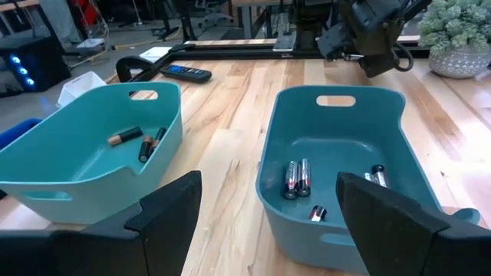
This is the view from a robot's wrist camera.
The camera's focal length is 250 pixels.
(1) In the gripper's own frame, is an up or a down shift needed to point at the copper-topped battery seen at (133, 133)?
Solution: down
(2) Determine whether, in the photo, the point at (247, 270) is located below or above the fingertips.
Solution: below
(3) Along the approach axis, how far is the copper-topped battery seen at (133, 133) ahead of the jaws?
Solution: approximately 27 cm
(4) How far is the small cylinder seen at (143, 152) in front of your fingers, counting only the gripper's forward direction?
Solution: approximately 22 cm
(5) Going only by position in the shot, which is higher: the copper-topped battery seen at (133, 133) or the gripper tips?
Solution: the copper-topped battery seen at (133, 133)
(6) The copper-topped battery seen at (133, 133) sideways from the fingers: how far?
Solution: 19 cm to the left
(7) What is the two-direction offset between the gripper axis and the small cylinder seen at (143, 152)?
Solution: 15 cm to the left; 8 cm down
